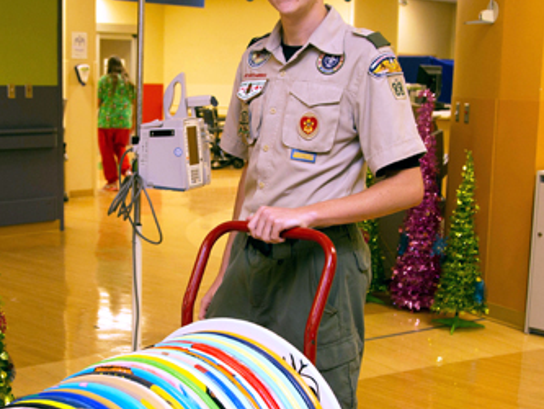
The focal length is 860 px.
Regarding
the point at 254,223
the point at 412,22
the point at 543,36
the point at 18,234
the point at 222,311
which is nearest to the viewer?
the point at 254,223

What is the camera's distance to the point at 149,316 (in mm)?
5215

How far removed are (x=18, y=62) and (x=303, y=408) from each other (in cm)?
651

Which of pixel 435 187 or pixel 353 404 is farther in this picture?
pixel 435 187

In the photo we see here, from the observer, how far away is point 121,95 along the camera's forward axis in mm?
10597

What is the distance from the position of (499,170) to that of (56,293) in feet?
9.65

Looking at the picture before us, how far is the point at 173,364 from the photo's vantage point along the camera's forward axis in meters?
1.45

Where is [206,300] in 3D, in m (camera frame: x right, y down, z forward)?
(-0.16, 0.24, 2.14)

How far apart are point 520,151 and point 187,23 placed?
463 inches

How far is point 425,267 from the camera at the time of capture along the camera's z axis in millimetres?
5484

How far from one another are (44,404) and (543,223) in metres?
4.16

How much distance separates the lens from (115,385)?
4.49ft

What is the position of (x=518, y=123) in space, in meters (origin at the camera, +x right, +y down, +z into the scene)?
(1.45, -0.47, 5.18)

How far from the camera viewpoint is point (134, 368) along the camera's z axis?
1436 millimetres

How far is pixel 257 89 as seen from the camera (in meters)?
2.07

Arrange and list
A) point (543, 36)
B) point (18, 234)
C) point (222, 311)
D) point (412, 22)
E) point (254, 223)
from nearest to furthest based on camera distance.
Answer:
point (254, 223)
point (222, 311)
point (543, 36)
point (18, 234)
point (412, 22)

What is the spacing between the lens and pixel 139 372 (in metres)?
1.42

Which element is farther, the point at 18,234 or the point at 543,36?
the point at 18,234

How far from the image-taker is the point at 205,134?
294 centimetres

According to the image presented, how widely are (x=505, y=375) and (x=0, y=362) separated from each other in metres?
2.49

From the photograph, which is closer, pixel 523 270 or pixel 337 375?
pixel 337 375

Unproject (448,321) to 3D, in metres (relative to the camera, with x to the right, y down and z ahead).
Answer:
(1.07, 0.71, 5.29)

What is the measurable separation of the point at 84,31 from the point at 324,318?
815cm
